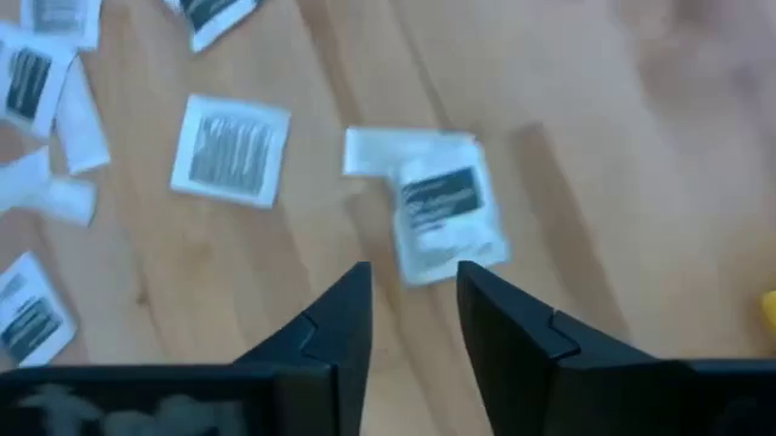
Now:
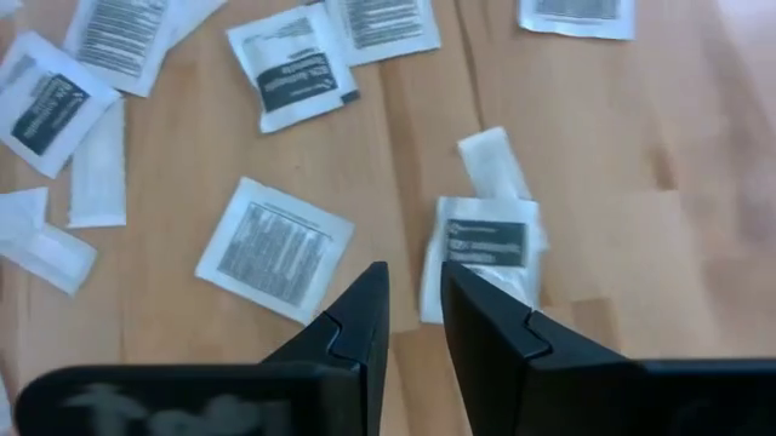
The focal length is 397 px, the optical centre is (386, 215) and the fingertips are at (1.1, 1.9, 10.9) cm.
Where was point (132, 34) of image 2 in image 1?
out of view
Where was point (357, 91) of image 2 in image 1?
out of view
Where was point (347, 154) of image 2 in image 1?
[271, 51]
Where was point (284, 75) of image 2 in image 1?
out of view
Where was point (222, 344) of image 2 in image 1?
[210, 242]
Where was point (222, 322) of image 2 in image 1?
[205, 223]
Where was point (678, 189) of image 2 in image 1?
out of view
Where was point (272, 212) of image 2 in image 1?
[219, 119]
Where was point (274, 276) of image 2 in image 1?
[234, 174]
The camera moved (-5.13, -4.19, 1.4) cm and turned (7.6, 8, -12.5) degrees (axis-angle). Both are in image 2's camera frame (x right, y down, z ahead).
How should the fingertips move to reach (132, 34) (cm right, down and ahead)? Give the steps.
Match in image 1: out of view, so can't triangulate
Estimated depth ≈ 19.3 cm
Right of the camera ≈ -12.5 cm
Down from the camera ≈ -8.9 cm
Offset = (right, down, depth) - fingertips = (-12.5, -8.9, 19.3) - (1.1, 1.9, 10.9) = (-13.6, -10.8, 8.4) cm
Between the fingers? no
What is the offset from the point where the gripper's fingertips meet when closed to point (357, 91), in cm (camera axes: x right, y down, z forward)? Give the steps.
Match in image 1: out of view, so can't triangulate
Estimated depth ≈ 19.1 cm
Right of the camera = (x - centre x) · depth / focal length = (357 - 386) · 19.1 / 397 = -1.4 cm
Down from the camera = (y - centre y) · depth / focal length = (91 - 215) · 19.1 / 397 = -6.0 cm
Offset = (right, down, depth) - fingertips = (-1.4, -6.0, 19.1) - (1.1, 1.9, 10.9) = (-2.5, -7.9, 8.2) cm
Between the fingers? no
